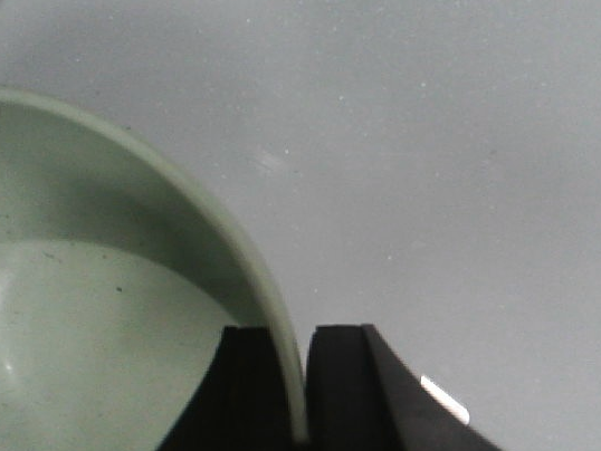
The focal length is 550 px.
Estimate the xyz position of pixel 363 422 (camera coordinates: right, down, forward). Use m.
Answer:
(0.010, 0.030, 0.086)

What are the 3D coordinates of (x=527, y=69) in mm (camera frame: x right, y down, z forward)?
(67, -46, 165)

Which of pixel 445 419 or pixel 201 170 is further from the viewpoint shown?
pixel 201 170

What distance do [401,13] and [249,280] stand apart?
93 millimetres

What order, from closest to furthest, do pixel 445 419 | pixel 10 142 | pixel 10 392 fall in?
pixel 445 419 < pixel 10 142 < pixel 10 392

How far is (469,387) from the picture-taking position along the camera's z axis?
17.5 centimetres

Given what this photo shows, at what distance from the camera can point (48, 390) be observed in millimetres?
156

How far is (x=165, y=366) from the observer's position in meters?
0.157

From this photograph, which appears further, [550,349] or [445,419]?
[550,349]

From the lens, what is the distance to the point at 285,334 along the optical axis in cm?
11.2

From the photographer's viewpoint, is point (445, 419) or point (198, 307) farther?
point (198, 307)

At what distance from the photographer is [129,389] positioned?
157 millimetres

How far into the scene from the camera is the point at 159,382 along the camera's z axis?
0.513ft

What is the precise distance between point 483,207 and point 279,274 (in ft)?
0.217

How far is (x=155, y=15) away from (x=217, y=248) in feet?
0.265

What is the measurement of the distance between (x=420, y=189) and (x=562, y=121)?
0.045 metres

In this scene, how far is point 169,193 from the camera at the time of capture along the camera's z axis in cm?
14.8

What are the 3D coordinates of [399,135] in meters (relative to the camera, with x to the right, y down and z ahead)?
(0.031, -0.028, 0.170)

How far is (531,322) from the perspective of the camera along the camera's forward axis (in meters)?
0.171

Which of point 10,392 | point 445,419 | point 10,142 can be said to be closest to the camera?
point 445,419

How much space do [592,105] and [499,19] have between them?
0.121 ft

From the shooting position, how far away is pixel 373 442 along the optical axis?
81 mm

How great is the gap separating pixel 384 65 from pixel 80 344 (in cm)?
12.2
